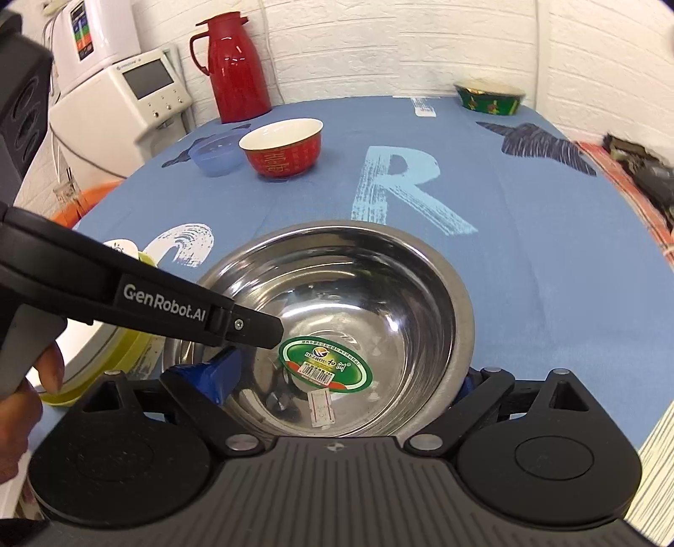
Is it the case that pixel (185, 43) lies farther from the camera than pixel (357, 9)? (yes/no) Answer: Yes.
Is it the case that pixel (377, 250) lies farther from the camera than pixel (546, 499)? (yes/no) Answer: Yes.
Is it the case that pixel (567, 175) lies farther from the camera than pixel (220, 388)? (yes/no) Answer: Yes.
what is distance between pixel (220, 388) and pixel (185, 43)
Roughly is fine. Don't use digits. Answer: Ninety-eight centimetres.
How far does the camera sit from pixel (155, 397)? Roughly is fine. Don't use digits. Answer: Seven centimetres.
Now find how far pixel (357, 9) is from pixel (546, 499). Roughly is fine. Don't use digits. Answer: Eighty-five centimetres.
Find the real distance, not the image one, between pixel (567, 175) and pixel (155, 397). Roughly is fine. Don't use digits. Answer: Forty-seven centimetres.
